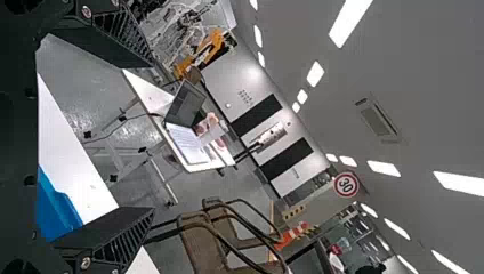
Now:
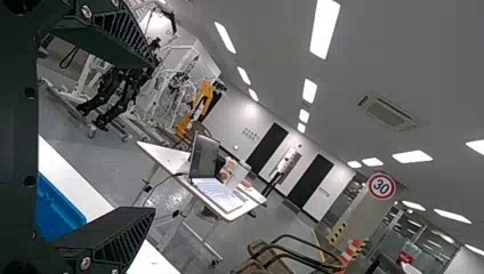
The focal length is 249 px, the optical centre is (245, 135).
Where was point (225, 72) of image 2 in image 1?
[240, 26]
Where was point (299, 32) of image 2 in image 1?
[325, 11]
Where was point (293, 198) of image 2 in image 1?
[266, 169]
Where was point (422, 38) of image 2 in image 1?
[437, 60]
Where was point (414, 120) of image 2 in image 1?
[398, 136]
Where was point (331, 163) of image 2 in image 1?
[311, 150]
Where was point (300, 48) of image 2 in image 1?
[321, 28]
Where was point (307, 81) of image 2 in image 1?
[316, 64]
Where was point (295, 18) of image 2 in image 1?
out of view
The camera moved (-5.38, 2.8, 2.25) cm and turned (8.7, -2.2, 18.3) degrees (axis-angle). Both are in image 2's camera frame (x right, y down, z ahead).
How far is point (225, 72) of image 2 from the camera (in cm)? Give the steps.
Match in image 1: (240, 26)
Lens distortion: small
With the camera's turn undone = (240, 26) rotated by (-8.7, 2.2, -18.3) degrees = (223, 73)
Shift in x = 223 - 225 = -2 px, too small to triangulate
Depth by eye ≈ 850.9 cm
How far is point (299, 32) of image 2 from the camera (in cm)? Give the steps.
Match in image 1: (325, 11)
Lens distortion: small
With the camera's turn undone = (325, 11) rotated by (-8.7, 2.2, -18.3) degrees = (295, 35)
Shift in x = 295 - 299 = -4 px, too small to triangulate
Depth by eye ≈ 360.8 cm
